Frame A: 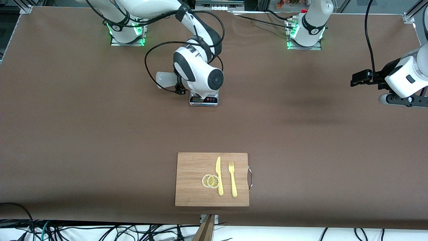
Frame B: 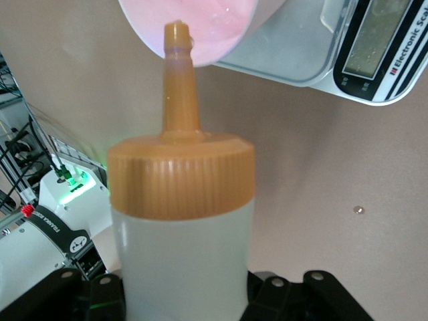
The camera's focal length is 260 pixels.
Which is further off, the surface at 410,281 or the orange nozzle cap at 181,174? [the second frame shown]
surface at 410,281
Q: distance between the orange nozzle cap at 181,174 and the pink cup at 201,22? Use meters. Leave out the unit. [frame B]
0.146
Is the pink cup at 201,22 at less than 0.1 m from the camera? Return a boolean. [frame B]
false
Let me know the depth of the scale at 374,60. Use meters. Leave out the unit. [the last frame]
0.173
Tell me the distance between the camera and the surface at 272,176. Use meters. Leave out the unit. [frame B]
0.308
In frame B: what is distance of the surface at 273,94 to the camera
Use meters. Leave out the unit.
0.248
